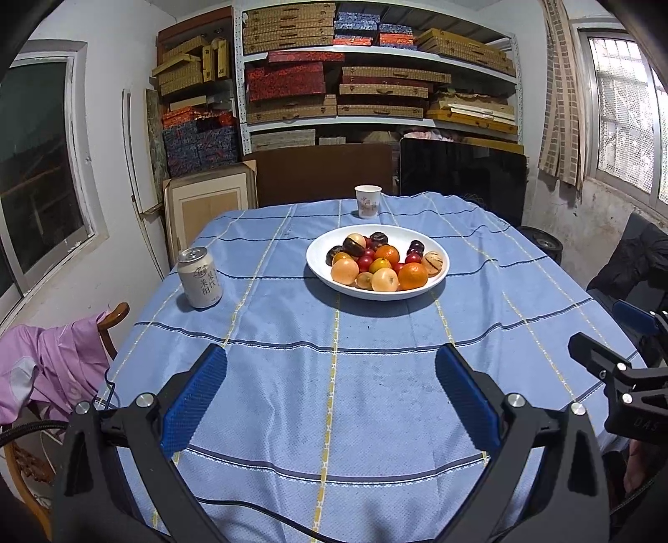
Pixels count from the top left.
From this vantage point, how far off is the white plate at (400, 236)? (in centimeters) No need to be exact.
Roughly 53 centimeters.
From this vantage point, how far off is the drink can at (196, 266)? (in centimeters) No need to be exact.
Roughly 36 centimeters.
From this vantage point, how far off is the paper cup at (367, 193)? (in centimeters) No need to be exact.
Roughly 65 centimeters.
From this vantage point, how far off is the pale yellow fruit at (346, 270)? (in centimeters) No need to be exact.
Roughly 39 centimeters.
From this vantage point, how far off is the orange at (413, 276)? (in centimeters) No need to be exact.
Roughly 36 centimeters.
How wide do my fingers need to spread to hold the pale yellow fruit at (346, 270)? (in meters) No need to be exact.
About 0.04 meters across.
